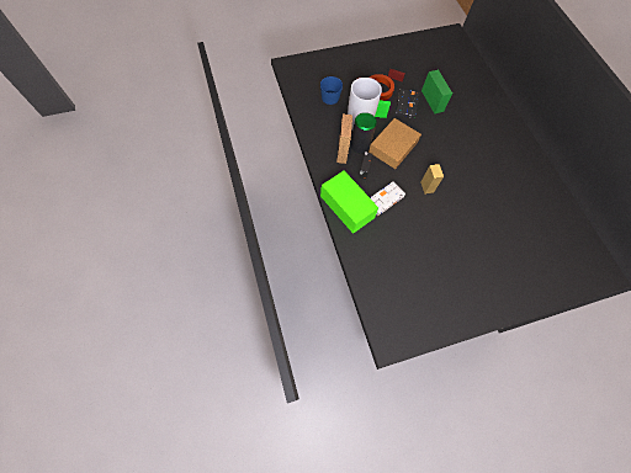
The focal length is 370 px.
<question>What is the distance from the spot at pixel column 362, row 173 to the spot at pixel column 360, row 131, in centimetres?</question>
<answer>12</answer>
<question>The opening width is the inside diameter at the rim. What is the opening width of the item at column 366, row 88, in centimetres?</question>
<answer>8</answer>
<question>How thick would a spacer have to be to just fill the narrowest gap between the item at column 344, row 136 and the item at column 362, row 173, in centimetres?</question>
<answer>5</answer>
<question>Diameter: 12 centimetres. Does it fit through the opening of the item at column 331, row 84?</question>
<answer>no</answer>
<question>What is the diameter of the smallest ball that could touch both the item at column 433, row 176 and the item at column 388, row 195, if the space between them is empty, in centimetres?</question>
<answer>7</answer>
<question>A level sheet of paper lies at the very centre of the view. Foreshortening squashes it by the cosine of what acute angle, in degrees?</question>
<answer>24</answer>
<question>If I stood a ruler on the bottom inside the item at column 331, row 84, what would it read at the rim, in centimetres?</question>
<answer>5</answer>
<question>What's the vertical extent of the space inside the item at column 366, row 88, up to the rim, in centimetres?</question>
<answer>15</answer>
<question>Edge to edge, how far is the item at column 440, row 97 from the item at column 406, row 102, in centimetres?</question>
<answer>2</answer>
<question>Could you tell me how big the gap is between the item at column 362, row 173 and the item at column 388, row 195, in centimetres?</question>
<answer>6</answer>
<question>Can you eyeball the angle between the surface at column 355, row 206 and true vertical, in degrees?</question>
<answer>90</answer>
